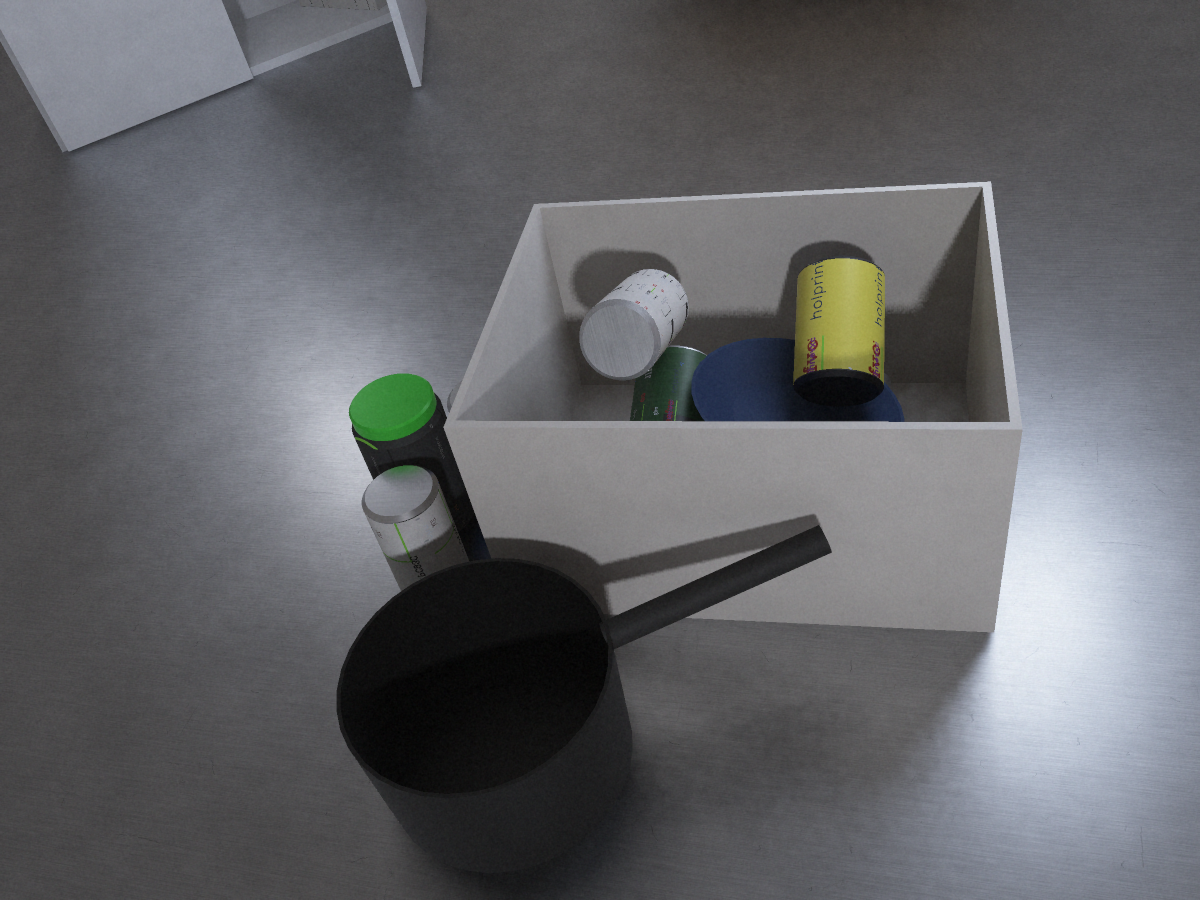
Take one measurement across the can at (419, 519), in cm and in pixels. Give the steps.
True span ~ 6.3 cm
Edge pixels: (376, 538), (447, 507)
Apparent span = sqrt((447 - 376)**2 + (538 - 507)**2) = 77 px
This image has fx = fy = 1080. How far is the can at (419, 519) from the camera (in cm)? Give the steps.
Distance from the camera = focal length * true span / apparent span = 1080 * 6.3 / 77 = 88.4 cm
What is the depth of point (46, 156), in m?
1.806
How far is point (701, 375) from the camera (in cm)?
92.1
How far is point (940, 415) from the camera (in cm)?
102.5
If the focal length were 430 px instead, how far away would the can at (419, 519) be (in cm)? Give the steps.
Distance from the camera = focal length * true span / apparent span = 430 * 6.3 / 77 = 35.2 cm
